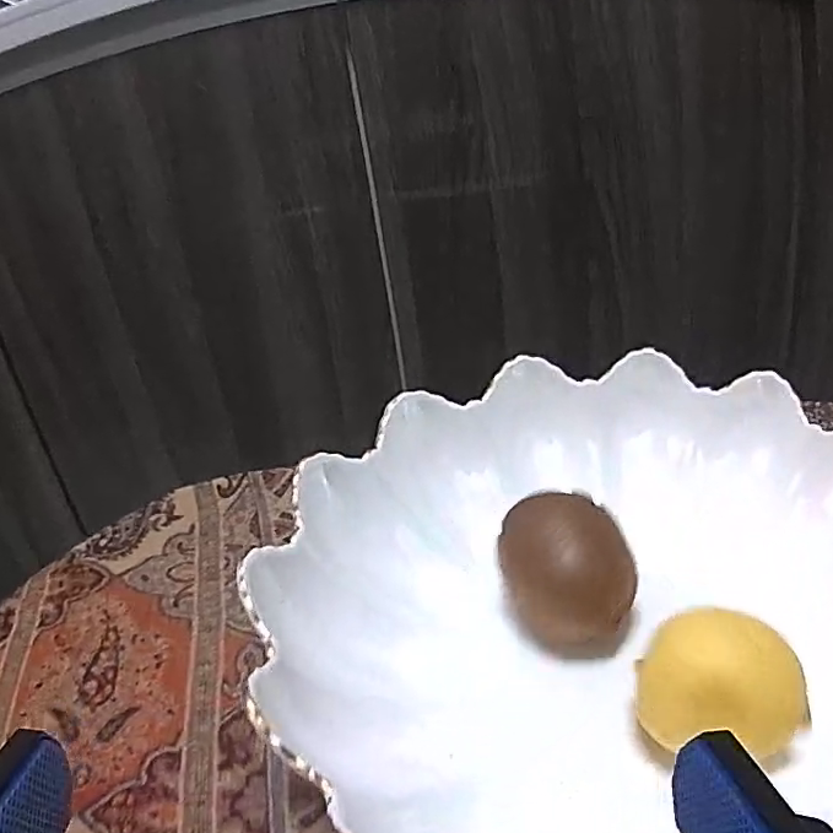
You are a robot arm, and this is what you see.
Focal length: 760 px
Toward which side of the frame must the white scalloped bowl at (486, 773) be moved to get to the large yellow citrus fruit at (718, 667)? Say left or right. Answer: Right.
is the brown fruit at (561, 546) more than 0.06 meters across
Yes or no? Answer: No.
In terms of the image's left and right, which way does the large yellow citrus fruit at (718, 667) go to reach the brown fruit at (561, 546)? Answer: Left.
Tell me whether the brown fruit at (561, 546) needs to go down or up in the image to reach the white scalloped bowl at (486, 773). Answer: Down.
